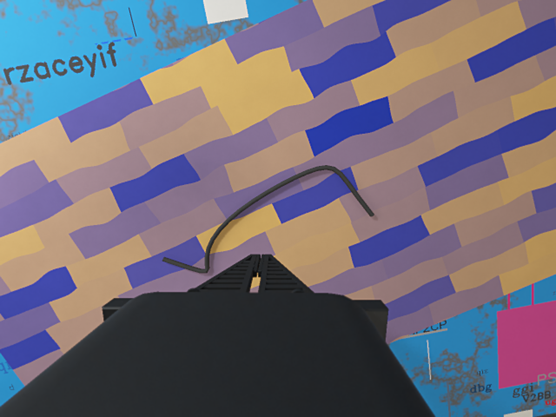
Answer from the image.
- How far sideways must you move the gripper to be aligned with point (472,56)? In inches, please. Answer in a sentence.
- Measured left/right from the fingertips, point (472,56) sits 7.9 inches to the right.
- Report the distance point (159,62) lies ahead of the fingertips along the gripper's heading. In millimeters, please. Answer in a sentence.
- The fingertips would draw even with point (159,62) after a forward move of 84 millimeters.
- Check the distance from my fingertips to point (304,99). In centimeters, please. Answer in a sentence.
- The gap from the gripper tips to point (304,99) is around 15.8 centimeters.
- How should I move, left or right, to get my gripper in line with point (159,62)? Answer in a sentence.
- Relative to the end effector, point (159,62) falls on the left.
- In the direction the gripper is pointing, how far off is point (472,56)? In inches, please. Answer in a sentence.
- Along where the gripper points, the separation between its tips and point (472,56) is 3.7 inches.
